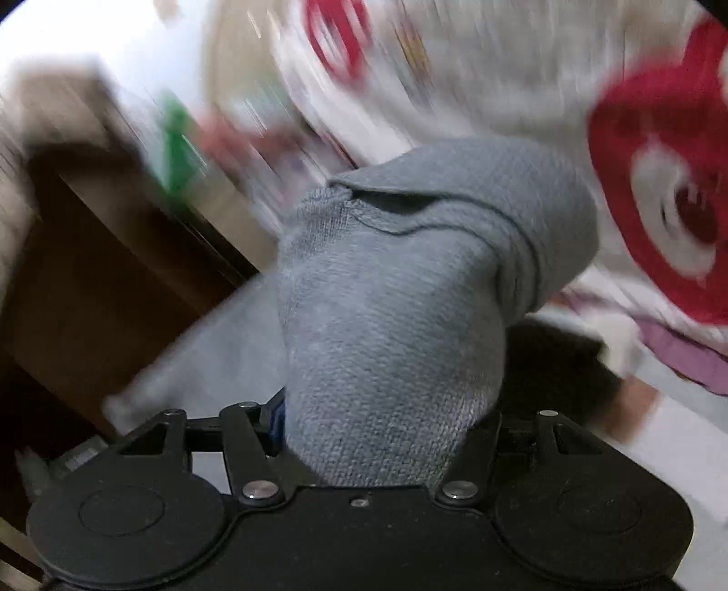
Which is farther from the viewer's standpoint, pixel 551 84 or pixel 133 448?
pixel 551 84

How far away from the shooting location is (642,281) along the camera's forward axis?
250 mm

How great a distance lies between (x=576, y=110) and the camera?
189 millimetres

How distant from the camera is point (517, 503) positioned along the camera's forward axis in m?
0.05

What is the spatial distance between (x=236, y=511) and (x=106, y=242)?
0.50m

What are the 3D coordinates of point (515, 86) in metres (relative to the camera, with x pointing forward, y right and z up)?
(0.225, 0.137, 0.199)

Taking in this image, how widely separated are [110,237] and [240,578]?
508 millimetres

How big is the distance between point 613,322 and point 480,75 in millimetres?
259

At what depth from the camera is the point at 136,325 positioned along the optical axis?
44.4 centimetres

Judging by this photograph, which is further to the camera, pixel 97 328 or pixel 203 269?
pixel 203 269

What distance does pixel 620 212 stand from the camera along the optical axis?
227 mm

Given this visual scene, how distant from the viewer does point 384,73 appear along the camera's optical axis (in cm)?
36.6

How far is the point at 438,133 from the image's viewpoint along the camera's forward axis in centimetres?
38.6

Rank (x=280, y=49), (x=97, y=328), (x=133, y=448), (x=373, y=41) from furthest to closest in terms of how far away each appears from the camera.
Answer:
(x=280, y=49), (x=97, y=328), (x=373, y=41), (x=133, y=448)

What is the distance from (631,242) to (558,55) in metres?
0.18

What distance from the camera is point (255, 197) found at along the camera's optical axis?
1.870ft

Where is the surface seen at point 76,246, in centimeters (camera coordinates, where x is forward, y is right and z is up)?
(36.1, -41.8, 9.8)

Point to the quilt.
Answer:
(660, 204)
